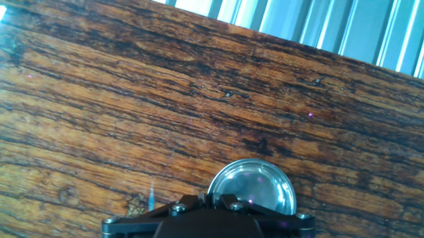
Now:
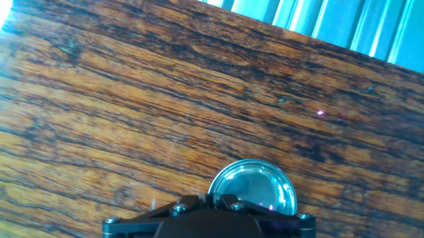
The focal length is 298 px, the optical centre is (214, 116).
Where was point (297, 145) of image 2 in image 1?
[244, 139]
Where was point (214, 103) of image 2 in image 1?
[159, 99]
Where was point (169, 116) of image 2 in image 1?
[113, 114]
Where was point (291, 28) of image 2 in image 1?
[236, 23]
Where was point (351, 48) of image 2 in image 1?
[299, 41]
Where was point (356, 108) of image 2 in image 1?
[303, 100]
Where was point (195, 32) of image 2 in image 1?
[138, 28]
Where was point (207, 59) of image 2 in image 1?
[152, 55]
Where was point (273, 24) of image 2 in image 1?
[219, 18]
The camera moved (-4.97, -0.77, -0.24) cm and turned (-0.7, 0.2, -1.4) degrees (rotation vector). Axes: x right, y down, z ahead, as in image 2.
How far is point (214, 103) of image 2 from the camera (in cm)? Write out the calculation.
In image 1: (159, 99)
Lens distortion: small
With the camera's turn undone = (159, 99) rotated by (0.7, -0.2, 1.4) degrees = (158, 94)
Parallax in x = 158 - 214 = -56 px
Pixels from centre = 158 - 214 = -56 px
Depth = (focal length × move right - pixels from centre × move ahead) / parallax = (298 × (-4.97) - (-56) × (-0.24)) / (-56) = (-1481.06 - 13.44) / (-56) = -1494.5 / (-56) = 26.7 cm
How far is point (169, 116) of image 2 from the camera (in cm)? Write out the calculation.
In image 1: (113, 114)
Lens distortion: small
With the camera's turn undone = (113, 114) rotated by (0.7, -0.2, 1.4) degrees = (112, 108)
Parallax in x = 112 - 169 = -57 px
Pixels from centre = 112 - 214 = -102 px
Depth = (focal length × move right - pixels from centre × move ahead) / parallax = (298 × (-4.97) - (-102) × (-0.24)) / (-57) = (-1481.06 - 24.48) / (-57) = -1505.54 / (-57) = 26.4 cm
